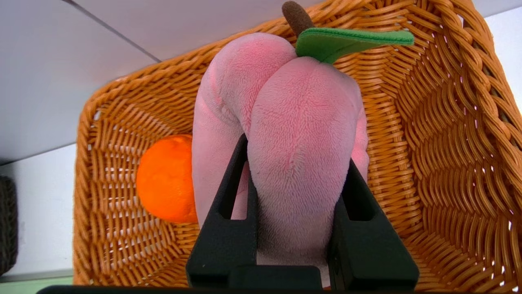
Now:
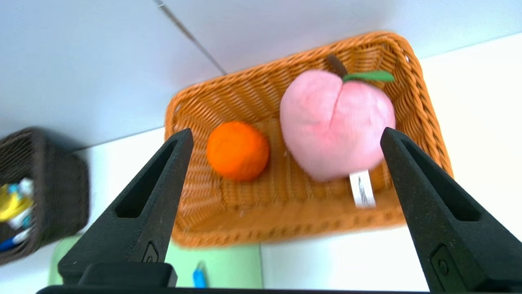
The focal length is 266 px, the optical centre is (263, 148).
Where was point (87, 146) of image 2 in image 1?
[14, 160]
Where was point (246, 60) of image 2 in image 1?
[185, 37]
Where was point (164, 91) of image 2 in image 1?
[75, 90]
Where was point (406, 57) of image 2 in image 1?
[459, 16]
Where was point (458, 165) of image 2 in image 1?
out of view
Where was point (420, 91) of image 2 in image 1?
[491, 81]
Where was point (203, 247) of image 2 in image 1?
out of view
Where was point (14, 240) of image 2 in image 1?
out of view
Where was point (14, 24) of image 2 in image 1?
out of view
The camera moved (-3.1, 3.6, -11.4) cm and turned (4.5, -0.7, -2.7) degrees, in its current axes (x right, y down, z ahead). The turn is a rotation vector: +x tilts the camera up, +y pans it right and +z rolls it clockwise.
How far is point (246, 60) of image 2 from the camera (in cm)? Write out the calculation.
Match in image 1: (185, 37)
Lens distortion: small
Without the rotation = (185, 37) rotated by (-4.5, 0.7, 2.7) degrees = (195, 58)
Parallax in x = 195 - 246 = -51 px
Pixels from centre = 195 - 263 = -68 px
Depth = (focal length * move right - pixels from centre * move ahead) / parallax = (266 * (-3.1) - (-68) * (-11.4)) / (-51) = (-824.6 - 775.2) / (-51) = -1599.8 / (-51) = 31.4 cm
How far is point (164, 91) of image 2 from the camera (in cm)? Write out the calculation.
Match in image 1: (75, 90)
Lens distortion: small
Without the rotation = (75, 90) rotated by (-4.5, 0.7, 2.7) degrees = (85, 103)
Parallax in x = 85 - 164 = -79 px
Pixels from centre = 85 - 263 = -178 px
Depth = (focal length * move right - pixels from centre * move ahead) / parallax = (266 * (-3.1) - (-178) * (-11.4)) / (-79) = (-824.6 - 2029.2) / (-79) = -2853.8 / (-79) = 36.1 cm
